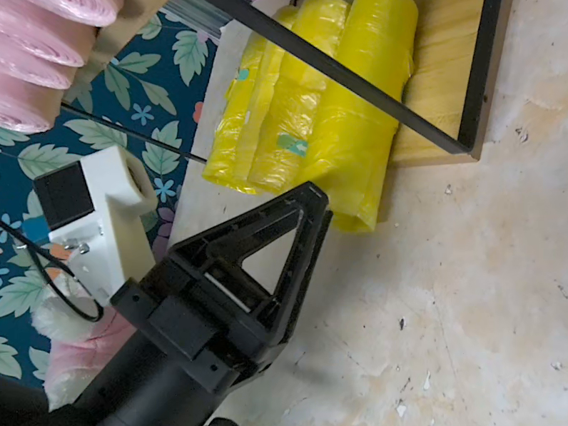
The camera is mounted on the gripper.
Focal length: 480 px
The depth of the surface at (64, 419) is 8.8 inches.
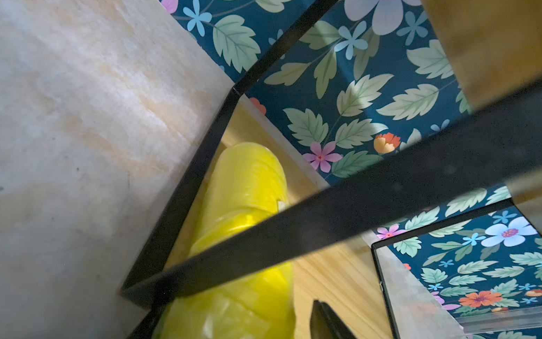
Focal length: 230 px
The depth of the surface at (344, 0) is 10.8 inches.
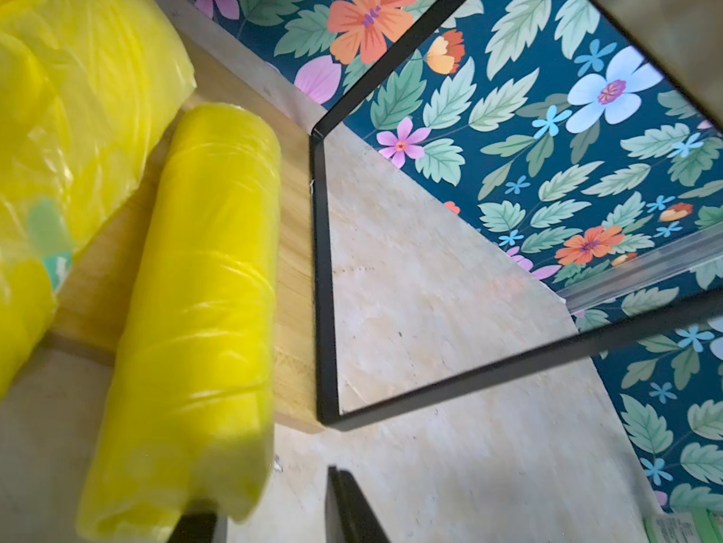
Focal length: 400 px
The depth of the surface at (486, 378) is 5.6 inches.
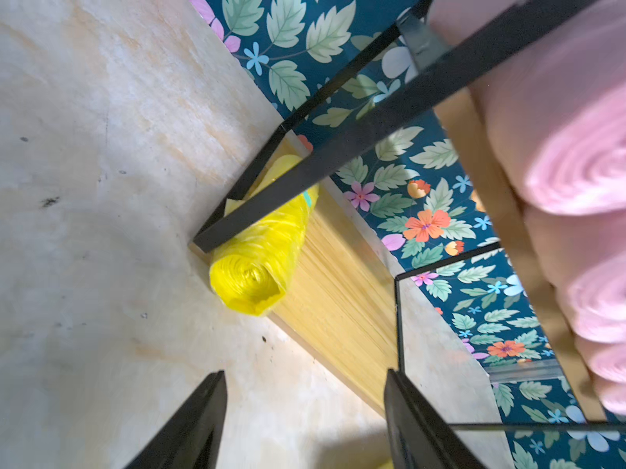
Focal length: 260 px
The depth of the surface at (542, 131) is 2.8 inches.
